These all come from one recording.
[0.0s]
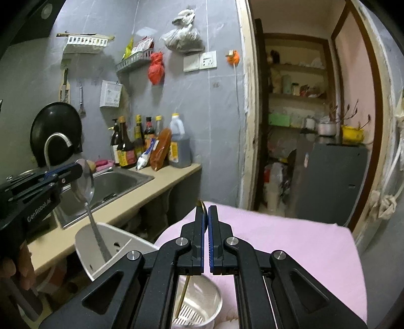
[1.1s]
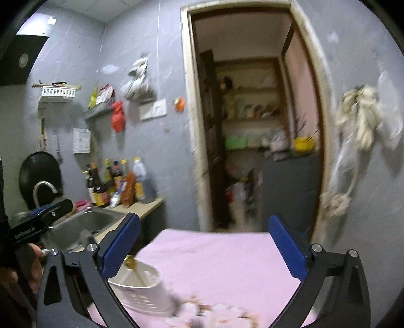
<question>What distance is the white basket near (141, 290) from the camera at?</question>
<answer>Somewhere near 181mm.</answer>
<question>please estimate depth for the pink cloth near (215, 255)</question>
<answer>Estimated at 396mm.</answer>
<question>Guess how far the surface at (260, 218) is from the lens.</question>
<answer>It's 1169mm away.</answer>
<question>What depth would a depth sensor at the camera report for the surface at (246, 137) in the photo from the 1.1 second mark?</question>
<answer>1962mm or so.</answer>
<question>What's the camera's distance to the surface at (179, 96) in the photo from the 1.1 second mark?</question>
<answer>Estimated at 730mm.</answer>
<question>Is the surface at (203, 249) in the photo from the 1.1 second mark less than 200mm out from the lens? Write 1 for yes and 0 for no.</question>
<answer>0</answer>
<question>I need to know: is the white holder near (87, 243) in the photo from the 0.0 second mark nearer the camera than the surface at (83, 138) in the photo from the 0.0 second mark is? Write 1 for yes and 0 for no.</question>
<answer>1</answer>
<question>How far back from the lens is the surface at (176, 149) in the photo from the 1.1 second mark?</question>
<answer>Depth: 798mm.</answer>
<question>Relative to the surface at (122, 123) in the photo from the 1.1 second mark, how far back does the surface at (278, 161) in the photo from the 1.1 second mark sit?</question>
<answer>My estimate is 208mm.</answer>
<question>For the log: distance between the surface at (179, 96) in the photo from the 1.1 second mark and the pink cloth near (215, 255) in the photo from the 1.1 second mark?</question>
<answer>About 724mm, straight-line.</answer>
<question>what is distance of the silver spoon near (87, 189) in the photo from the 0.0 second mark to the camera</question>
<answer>It's roughly 165mm from the lens.</answer>
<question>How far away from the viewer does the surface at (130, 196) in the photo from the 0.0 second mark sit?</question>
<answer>Somewhere near 477mm.</answer>
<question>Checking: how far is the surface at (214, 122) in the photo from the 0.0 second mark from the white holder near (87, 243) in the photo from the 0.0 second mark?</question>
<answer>Looks like 647mm.</answer>
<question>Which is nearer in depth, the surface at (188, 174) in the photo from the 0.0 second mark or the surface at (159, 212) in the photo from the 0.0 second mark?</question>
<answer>The surface at (188, 174) in the photo from the 0.0 second mark is in front.</answer>
